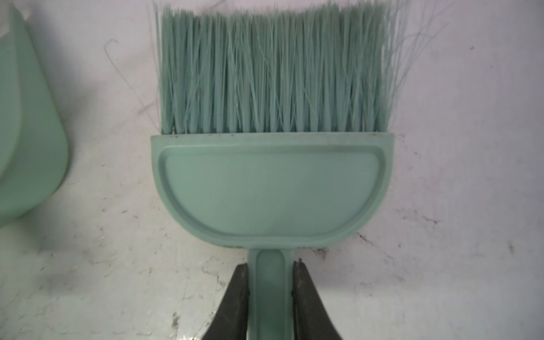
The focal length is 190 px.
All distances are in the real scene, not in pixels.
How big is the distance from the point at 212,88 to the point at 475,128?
152 mm

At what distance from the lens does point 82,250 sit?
0.399 feet

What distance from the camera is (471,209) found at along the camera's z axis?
10.8cm

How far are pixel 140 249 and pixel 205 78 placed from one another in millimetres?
105

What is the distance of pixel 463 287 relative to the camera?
0.105 metres

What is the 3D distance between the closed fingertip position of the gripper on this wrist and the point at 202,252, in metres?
0.045

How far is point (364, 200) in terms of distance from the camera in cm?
9.4

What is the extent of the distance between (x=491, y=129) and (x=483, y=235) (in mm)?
57

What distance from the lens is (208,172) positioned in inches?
3.88

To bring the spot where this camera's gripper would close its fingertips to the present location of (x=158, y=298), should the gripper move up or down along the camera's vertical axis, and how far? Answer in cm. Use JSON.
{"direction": "down", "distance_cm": 2.6}

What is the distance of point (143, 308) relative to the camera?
0.381 feet

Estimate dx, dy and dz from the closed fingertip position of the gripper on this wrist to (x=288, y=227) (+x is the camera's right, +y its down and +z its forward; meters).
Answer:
(0.011, -0.021, 0.000)

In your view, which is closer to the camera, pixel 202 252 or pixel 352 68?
pixel 352 68

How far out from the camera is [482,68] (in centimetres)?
11.4

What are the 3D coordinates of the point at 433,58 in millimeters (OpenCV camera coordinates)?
(101, -61, 116)

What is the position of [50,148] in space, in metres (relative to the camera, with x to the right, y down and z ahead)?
(-0.131, -0.009, 0.114)

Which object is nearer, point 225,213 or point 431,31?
point 225,213

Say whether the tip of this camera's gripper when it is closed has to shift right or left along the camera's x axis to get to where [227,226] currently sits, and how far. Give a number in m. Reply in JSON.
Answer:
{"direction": "left", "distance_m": 0.019}

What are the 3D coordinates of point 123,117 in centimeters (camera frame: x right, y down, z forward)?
(-9.7, -2.9, 12.7)

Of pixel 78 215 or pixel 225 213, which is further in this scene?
pixel 78 215

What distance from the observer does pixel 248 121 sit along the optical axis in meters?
0.099

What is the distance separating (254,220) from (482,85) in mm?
152

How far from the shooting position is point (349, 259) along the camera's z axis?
0.361 ft
